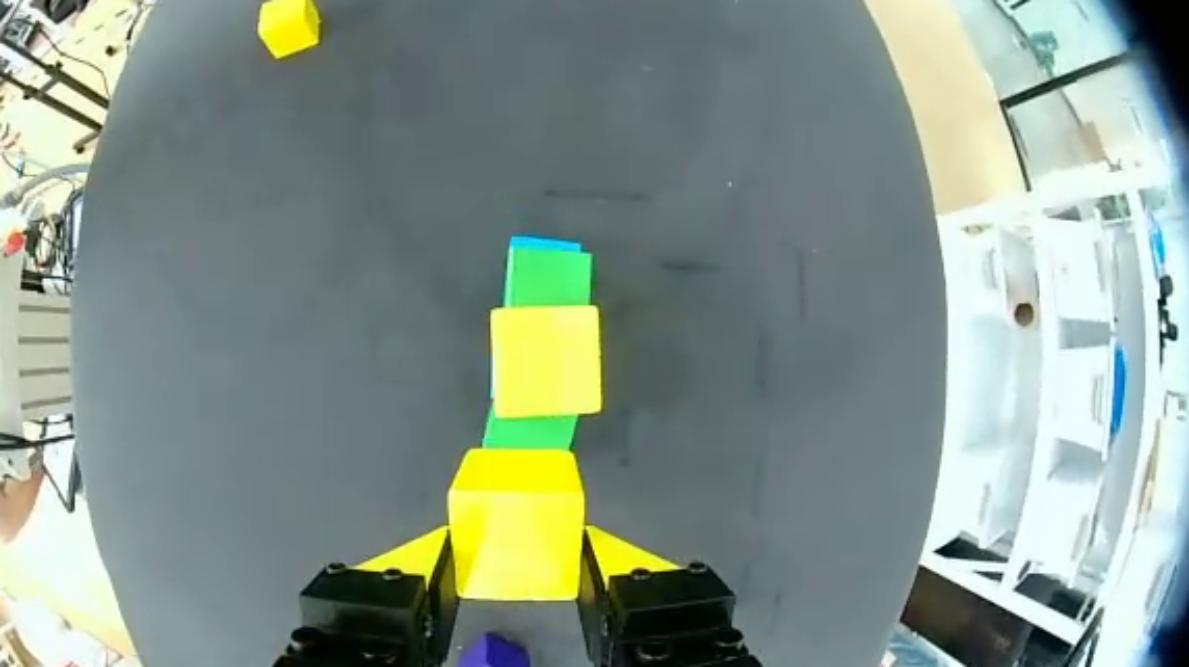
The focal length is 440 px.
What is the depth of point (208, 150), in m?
0.187
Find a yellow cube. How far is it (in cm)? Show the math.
Pixel: (545, 345)
Edge pixels: (544, 308), (548, 414)
Size in pixels = √((548 − 544)² + (414 − 308)²) = 106 px
Physical size ≈ 2.9 cm
Distance from the camera = focal length × physical size ÷ size in pixels = 440 × 2.9 ÷ 106 = 12.0 cm
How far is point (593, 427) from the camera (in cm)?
21.2
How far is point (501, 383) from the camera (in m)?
0.119
